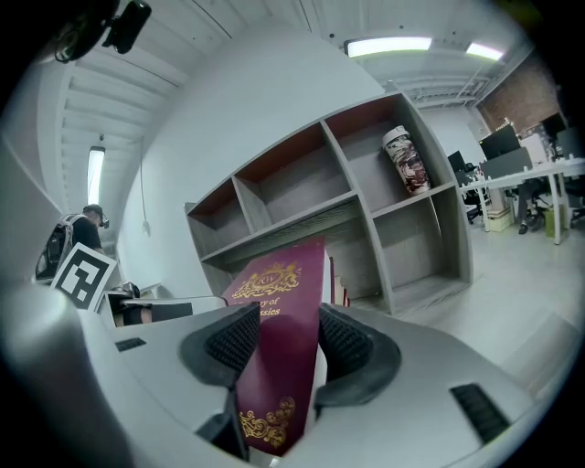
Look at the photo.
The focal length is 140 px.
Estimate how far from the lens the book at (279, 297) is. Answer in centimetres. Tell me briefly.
From the viewpoint of this photo, the book at (279, 297) is 13.1 cm away.
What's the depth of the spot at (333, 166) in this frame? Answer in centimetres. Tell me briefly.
The distance from the camera to the spot at (333, 166) is 42.1 cm.
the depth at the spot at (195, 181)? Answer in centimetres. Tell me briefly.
The camera sees the spot at (195, 181) at a depth of 67.0 cm.
